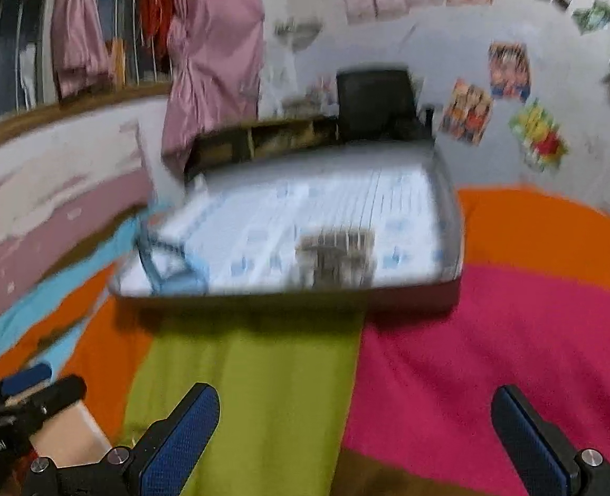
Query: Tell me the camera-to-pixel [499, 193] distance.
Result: Maybe 330 millimeters.
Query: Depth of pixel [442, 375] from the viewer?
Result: 178 millimeters from the camera.
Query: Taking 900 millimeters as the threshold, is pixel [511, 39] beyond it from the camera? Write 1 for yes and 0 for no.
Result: 1
